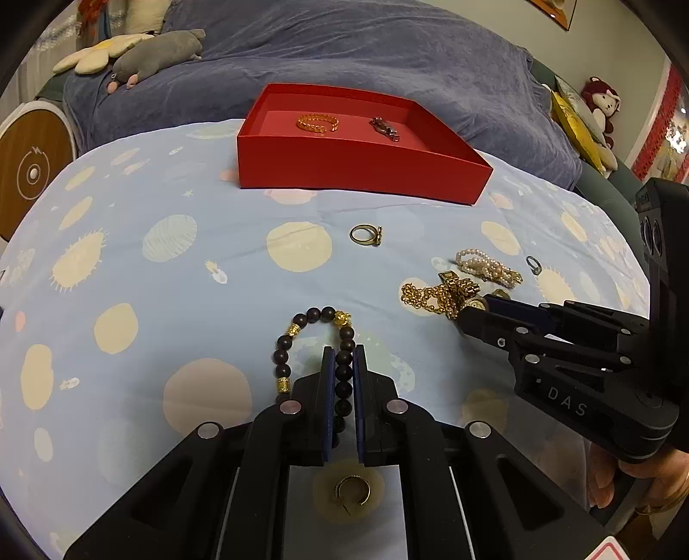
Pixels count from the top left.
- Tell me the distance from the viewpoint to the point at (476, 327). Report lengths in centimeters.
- 14.4 centimeters
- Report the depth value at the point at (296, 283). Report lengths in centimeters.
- 16.2 centimeters
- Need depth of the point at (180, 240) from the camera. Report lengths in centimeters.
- 16.5 centimeters
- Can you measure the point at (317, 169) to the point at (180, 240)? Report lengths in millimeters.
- 123 millimeters
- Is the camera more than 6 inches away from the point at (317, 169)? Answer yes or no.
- Yes
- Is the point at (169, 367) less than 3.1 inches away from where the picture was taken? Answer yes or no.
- No
